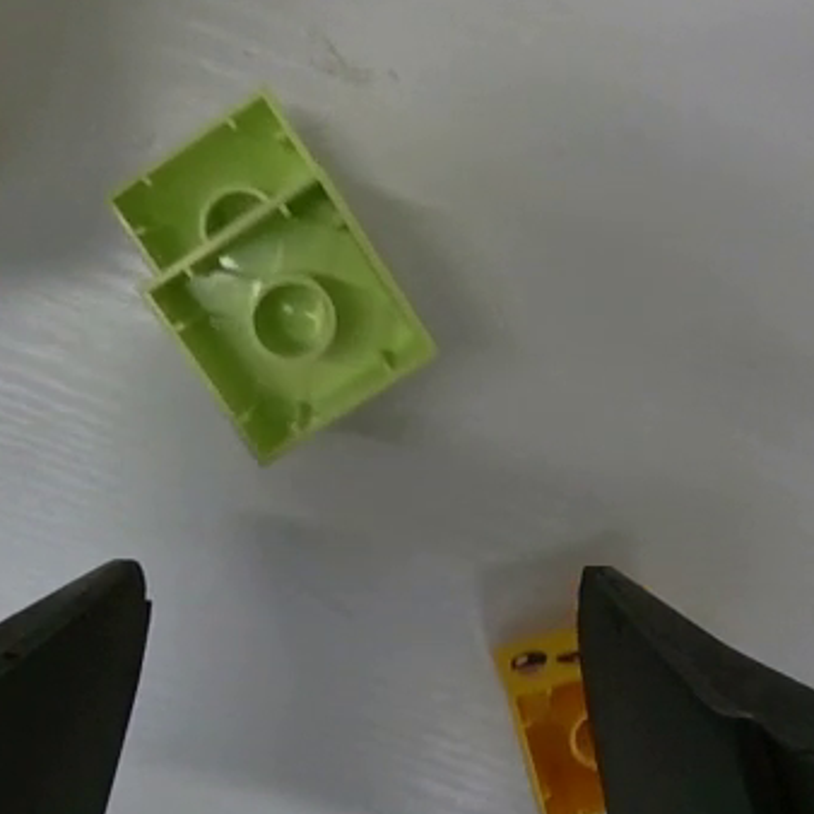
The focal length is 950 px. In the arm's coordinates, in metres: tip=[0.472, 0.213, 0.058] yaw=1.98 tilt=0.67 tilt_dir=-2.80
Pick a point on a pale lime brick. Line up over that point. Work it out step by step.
Pale lime brick: pixel (273, 280)
Spot straight below the gripper: (355, 522)
Error right in the picture ≈ -0.012 m
Error up in the picture ≈ 0.047 m
Picture right, in the arm's axes = (cos(yaw), sin(yaw)) = (cos(1.98), sin(1.98)) = (-0.398, 0.917)
Picture up, in the arm's axes = (-sin(yaw), cos(yaw)) = (-0.917, -0.398)
Move = error right · picture right + error up · picture up = -0.012 · (-0.398, 0.917) + 0.047 · (-0.917, -0.398) = (-0.038, -0.030) m
New position = tip + move = (0.472, 0.213) + (-0.038, -0.030) = (0.434, 0.183) m
Length of the move = √((-0.038)² + (-0.030)²) = 0.048 m
Lined up already (within 0.02 m)? 0.048 ≥ 0.02, so no
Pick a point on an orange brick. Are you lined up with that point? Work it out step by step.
Orange brick: pixel (547, 730)
Spot straight below the gripper: (355, 522)
Error right in the picture ≈ 0.036 m
Error up in the picture ≈ -0.036 m
Picture right, in the arm's axes = (cos(yaw), sin(yaw)) = (cos(1.98), sin(1.98)) = (-0.398, 0.917)
Picture up, in the arm's axes = (-sin(yaw), cos(yaw)) = (-0.917, -0.398)
Move = error right · picture right + error up · picture up = 0.036 · (-0.398, 0.917) + (-0.036) · (-0.917, -0.398) = (0.019, 0.047) m
New position = tip + move = (0.472, 0.213) + (0.019, 0.047) = (0.491, 0.260) m
Length of the move = √(0.019² + 0.047²) = 0.051 m
Lined up (within 0.02 m)? 0.051 ≥ 0.02, so no
